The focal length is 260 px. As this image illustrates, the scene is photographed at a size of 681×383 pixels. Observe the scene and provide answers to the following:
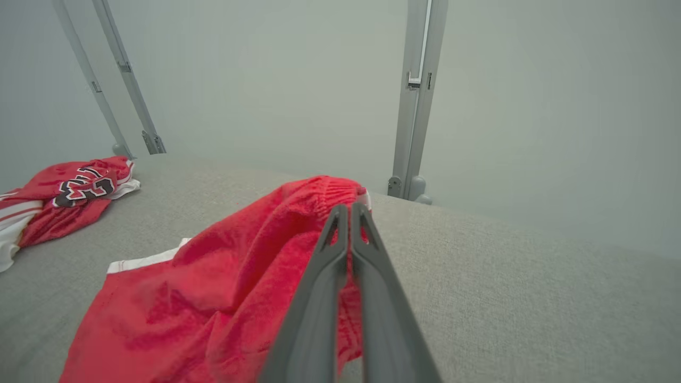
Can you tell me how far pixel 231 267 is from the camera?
188 millimetres

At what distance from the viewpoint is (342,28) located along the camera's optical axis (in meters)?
0.579

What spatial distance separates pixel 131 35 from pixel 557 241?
1.228 m

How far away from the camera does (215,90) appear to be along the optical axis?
0.812m

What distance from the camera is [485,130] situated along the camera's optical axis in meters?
0.576

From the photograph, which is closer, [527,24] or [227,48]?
[527,24]

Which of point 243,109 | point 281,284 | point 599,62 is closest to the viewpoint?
point 281,284

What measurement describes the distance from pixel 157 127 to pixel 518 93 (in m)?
1.194

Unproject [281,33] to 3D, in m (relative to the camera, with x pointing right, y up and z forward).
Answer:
(-0.144, 0.387, 0.638)

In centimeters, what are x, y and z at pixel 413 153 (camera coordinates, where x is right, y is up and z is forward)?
(18.9, 9.6, 67.4)

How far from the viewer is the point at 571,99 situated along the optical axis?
486 millimetres

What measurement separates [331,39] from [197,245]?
561 millimetres

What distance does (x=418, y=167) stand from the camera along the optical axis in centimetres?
69.0

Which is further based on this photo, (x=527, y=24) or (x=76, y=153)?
(x=76, y=153)

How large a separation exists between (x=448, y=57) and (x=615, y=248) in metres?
0.431

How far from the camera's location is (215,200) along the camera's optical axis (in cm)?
40.2

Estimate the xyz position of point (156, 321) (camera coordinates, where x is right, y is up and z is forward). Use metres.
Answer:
(-0.147, -0.105, 0.205)

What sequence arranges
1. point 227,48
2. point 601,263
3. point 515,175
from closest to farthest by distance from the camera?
point 601,263 → point 515,175 → point 227,48

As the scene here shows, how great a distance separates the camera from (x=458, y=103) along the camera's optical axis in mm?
574

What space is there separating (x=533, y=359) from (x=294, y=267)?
221mm

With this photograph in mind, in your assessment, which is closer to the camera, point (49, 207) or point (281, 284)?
point (281, 284)

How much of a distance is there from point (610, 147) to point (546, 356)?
51.2 centimetres

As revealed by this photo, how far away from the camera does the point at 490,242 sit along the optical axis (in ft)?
1.074
